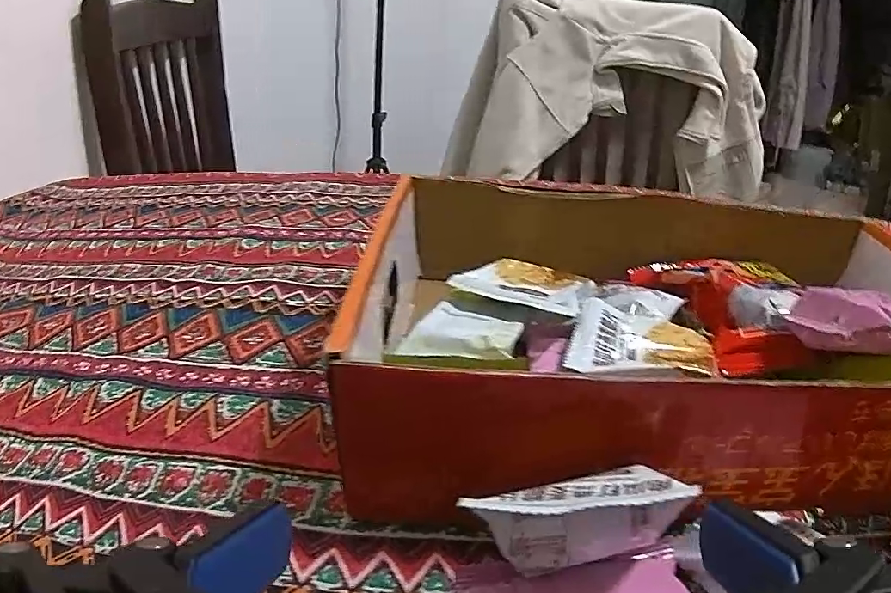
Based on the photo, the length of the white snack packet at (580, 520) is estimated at 5.7 cm.
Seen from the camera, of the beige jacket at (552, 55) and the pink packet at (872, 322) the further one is the beige jacket.
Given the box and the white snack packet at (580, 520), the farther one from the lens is the box.
